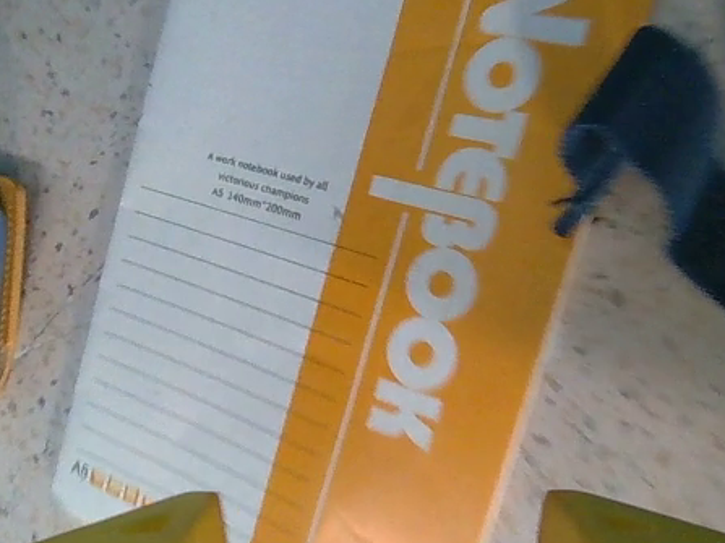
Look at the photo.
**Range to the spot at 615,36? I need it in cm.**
15

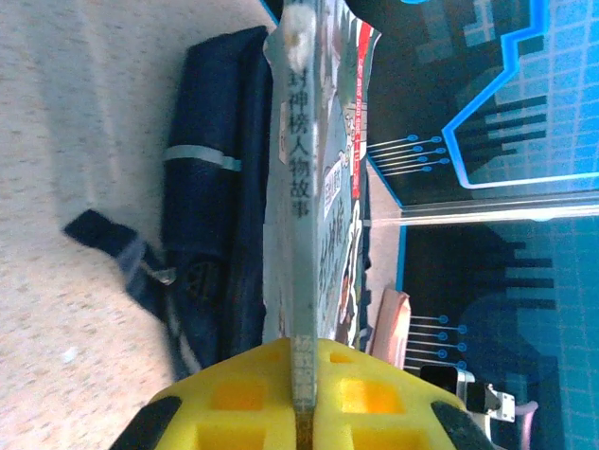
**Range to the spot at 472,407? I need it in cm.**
29

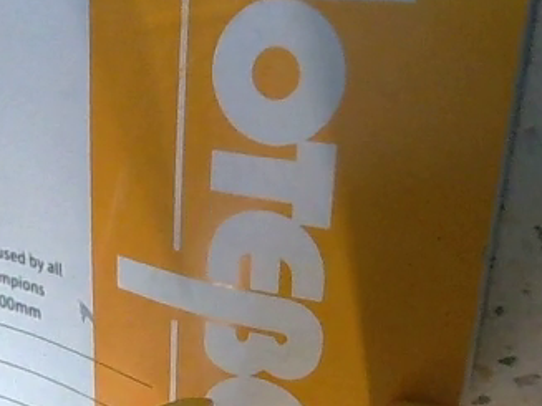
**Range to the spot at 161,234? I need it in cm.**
10

